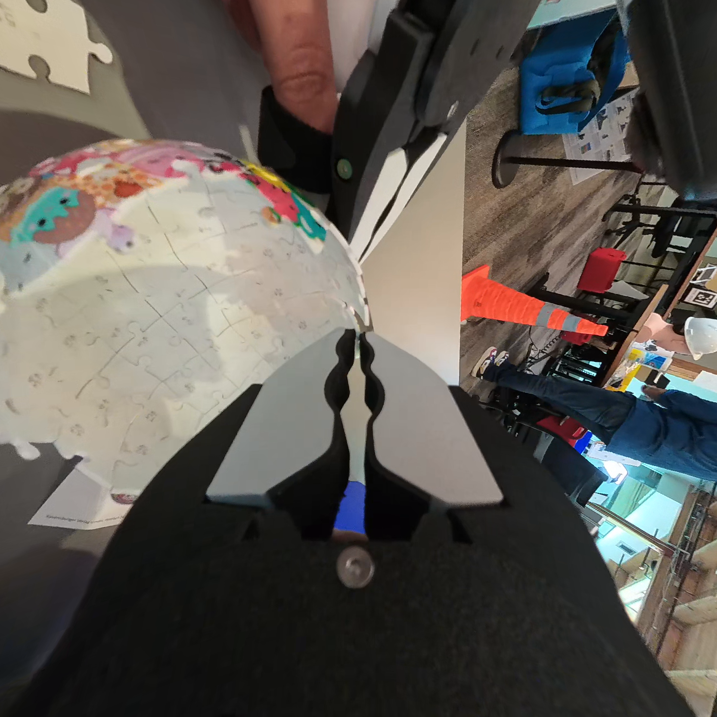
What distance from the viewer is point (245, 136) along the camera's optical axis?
0.165 m

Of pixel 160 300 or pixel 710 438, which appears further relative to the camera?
pixel 710 438

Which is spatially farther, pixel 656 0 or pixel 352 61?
pixel 352 61

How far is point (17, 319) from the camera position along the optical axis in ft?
0.290

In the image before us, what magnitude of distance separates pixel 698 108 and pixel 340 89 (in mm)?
101

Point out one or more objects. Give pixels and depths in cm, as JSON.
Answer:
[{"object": "orange cone", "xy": [516, 302], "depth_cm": 158.1}, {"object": "puzzle ball", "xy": [155, 329], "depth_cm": 14.0}]

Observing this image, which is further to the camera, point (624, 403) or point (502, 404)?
point (502, 404)

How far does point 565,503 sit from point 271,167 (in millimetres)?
142

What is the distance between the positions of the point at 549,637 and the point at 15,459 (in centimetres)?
23.3

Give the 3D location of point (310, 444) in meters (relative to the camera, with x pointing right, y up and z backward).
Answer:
(-0.012, -0.021, -0.074)

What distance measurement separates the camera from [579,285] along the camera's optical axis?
3.559 metres

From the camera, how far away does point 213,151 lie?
93 millimetres

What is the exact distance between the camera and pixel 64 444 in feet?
0.355

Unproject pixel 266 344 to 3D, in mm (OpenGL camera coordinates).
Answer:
(-51, 7, -165)

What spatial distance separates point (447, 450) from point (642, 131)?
105 millimetres

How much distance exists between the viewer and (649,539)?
4.959 m

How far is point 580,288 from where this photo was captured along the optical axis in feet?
11.726

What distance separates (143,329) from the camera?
5.28 inches
